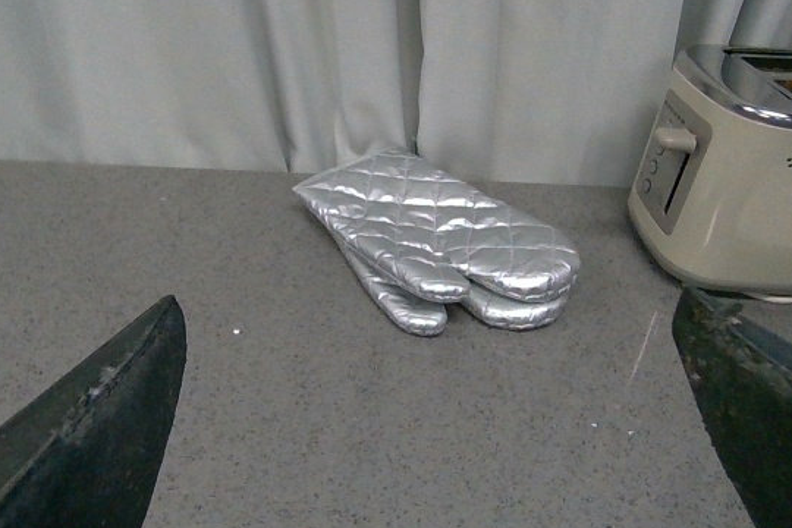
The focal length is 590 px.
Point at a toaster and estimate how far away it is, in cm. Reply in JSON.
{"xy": [735, 187], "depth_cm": 47.7}
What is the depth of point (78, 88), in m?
0.666
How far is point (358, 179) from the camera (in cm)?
62.7
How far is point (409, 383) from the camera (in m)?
0.449
